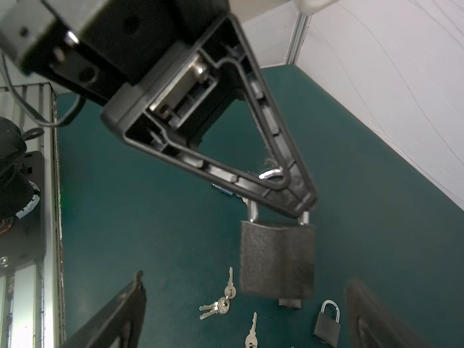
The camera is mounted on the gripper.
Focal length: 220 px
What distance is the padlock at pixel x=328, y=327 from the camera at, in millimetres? 296 millimetres
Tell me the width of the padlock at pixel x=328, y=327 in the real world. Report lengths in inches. 1.3 inches
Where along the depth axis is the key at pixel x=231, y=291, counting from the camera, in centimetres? 31.2 centimetres
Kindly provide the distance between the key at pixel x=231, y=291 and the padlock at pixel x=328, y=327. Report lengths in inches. 5.3 inches
